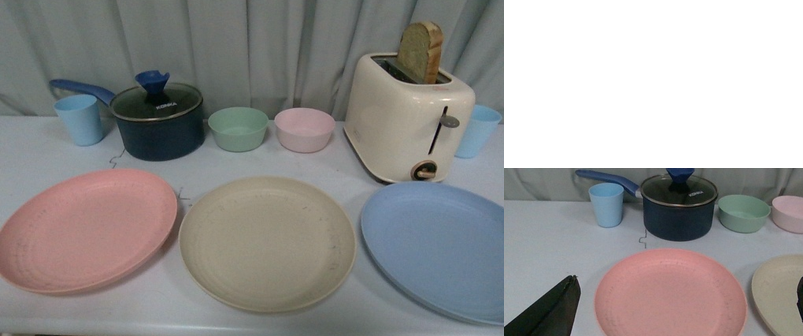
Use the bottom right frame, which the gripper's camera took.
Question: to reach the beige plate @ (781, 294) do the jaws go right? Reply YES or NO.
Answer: YES

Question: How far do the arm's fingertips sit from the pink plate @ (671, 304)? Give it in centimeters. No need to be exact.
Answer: 35 cm

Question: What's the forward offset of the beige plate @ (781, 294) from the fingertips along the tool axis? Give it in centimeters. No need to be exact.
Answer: 24 cm

